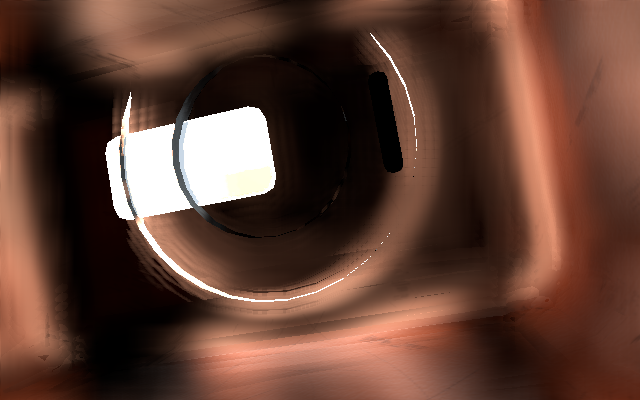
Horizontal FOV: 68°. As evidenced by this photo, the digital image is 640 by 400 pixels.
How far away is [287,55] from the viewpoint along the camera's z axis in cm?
6.2

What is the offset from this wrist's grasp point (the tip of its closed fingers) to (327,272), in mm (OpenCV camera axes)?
(-12, -7, -96)

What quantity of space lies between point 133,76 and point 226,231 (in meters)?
0.03

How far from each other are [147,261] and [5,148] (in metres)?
0.02

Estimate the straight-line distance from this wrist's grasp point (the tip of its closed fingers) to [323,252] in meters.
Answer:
0.10

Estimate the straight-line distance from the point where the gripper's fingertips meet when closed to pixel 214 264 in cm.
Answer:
9.7

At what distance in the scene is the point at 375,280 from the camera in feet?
0.20

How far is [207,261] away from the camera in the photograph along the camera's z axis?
65mm

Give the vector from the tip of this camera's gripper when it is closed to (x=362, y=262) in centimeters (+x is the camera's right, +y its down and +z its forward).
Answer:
(-0.7, -0.8, -9.6)

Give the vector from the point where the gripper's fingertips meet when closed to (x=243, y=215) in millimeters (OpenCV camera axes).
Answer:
(-23, -14, -93)

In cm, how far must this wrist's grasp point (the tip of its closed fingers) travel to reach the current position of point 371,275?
9.8

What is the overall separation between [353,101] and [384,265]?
22 mm

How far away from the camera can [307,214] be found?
63 mm

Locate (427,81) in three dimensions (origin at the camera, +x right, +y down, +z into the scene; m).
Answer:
(0.014, -0.015, 0.061)
